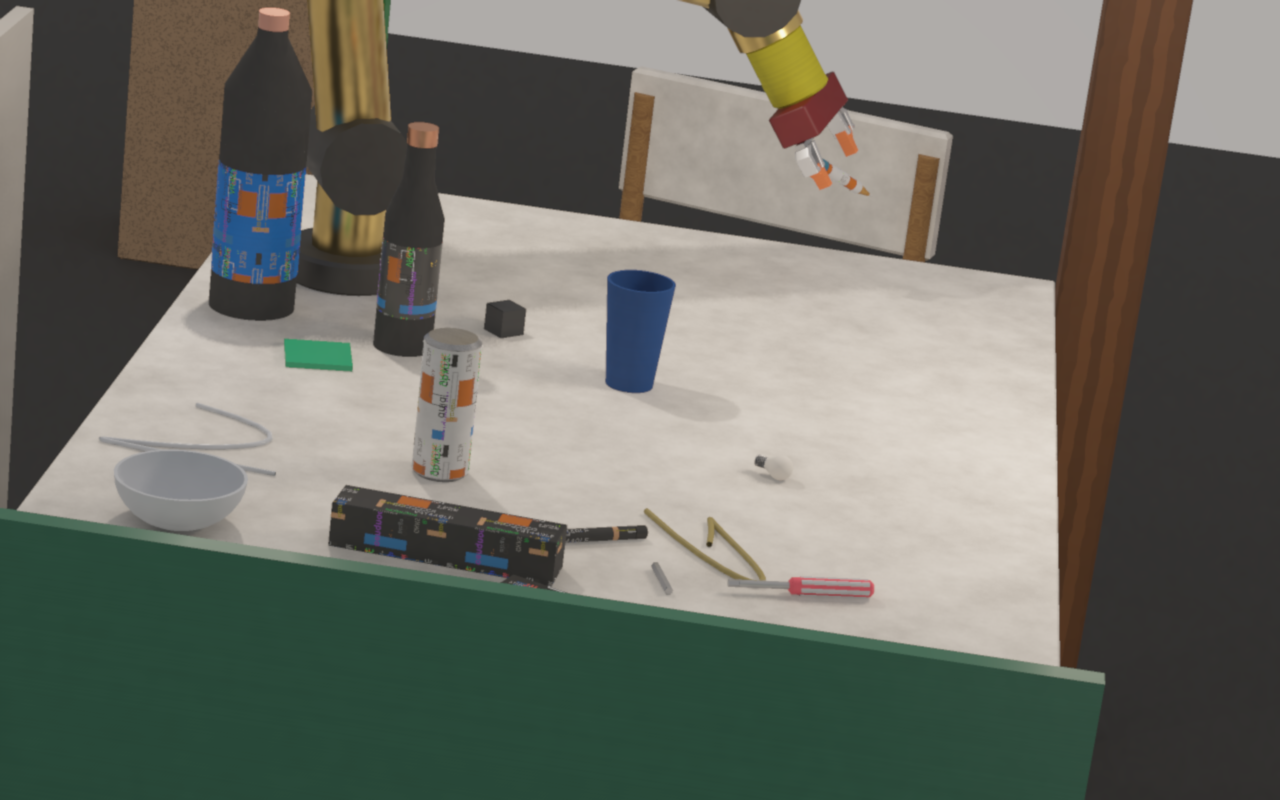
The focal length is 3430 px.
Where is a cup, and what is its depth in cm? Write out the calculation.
Position in the image: (635, 327)
Endpoints: (638, 392), (641, 270)
Apparent size = √((641 − 638)² + (392 − 270)²) = 122 px
Physical size ≈ 12.3 cm
Depth = focal length × physical size ÷ apparent size = 3430 × 12.3 ÷ 122 = 345.8 cm
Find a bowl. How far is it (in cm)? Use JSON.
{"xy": [179, 488], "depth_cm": 301.5}
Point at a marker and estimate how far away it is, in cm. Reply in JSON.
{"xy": [845, 179], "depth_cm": 376.1}
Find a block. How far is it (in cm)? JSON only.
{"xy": [505, 319], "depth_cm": 350.4}
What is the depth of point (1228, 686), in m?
4.854
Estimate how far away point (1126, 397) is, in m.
5.948
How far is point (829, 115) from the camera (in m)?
3.732
